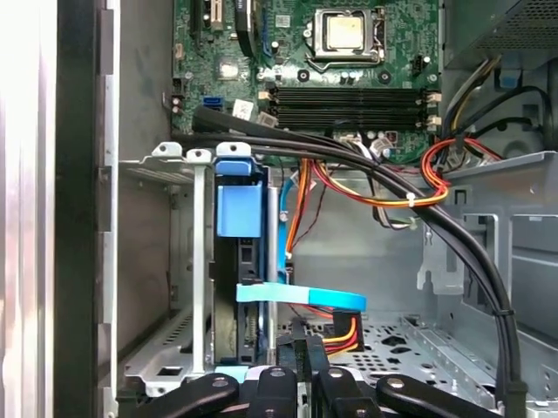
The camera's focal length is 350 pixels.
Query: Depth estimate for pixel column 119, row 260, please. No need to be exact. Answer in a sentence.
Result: The camera is 219 mm from pixel column 119, row 260.
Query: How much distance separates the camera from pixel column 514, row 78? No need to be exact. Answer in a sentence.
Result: I'd estimate 325 mm.
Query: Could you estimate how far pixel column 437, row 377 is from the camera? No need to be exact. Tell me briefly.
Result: 221 mm or so.
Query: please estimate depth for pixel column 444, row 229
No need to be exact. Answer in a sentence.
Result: It's about 231 mm away.
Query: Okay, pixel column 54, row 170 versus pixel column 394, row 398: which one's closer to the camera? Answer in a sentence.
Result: Pretty sure it's pixel column 394, row 398.
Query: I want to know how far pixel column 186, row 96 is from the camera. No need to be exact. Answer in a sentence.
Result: It's about 319 mm away.
